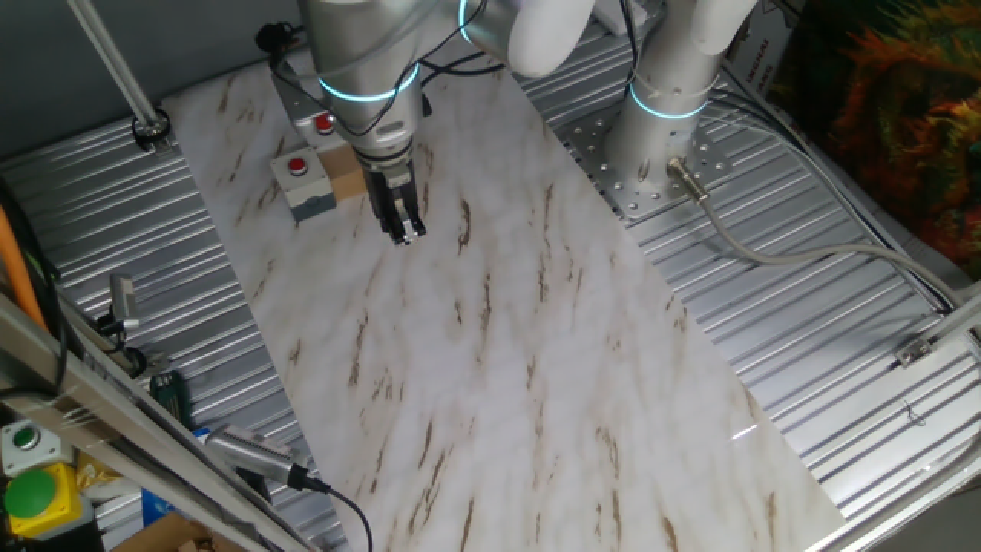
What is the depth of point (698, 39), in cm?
94.8
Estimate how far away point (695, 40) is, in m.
0.95
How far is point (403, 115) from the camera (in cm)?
71.2
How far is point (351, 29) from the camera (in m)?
0.60
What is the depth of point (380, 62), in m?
0.64
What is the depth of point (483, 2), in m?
0.62
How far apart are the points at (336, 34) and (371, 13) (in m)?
0.04
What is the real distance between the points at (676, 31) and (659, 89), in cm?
10.5
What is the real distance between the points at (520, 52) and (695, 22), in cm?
40.6
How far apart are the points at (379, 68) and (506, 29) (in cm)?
12.1
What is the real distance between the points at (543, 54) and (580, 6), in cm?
5.2
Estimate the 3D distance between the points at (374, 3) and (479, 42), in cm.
10.9
